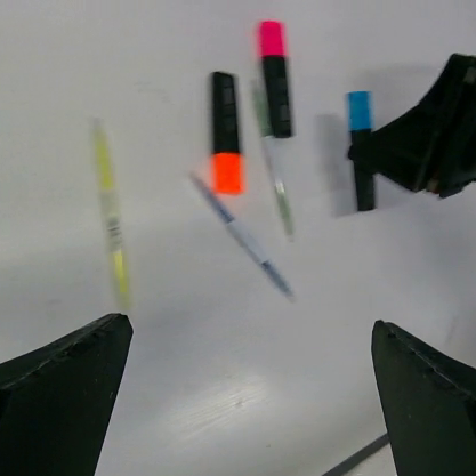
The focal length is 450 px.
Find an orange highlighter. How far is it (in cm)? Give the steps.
Pixel: (226, 142)
Edges: (220, 72), (229, 193)
Size in the image = √((229 - 220)² + (193 - 72)²) = 121 px
True size ≈ 10.5 cm
Depth = focal length × true size / size in the image = 450 × 10.5 / 121 = 39.0 cm
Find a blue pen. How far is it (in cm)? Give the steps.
Pixel: (234, 225)
Edges: (191, 175), (292, 294)
Size in the image = √((292 - 191)² + (294 - 175)²) = 156 px
True size ≈ 14.5 cm
Depth = focal length × true size / size in the image = 450 × 14.5 / 156 = 41.8 cm
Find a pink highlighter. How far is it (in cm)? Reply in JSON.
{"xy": [272, 45], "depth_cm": 41.0}
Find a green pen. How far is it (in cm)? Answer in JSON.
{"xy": [259, 97], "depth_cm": 41.7}
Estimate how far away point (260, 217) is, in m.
0.416
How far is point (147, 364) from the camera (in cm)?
35.4
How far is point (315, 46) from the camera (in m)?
0.458
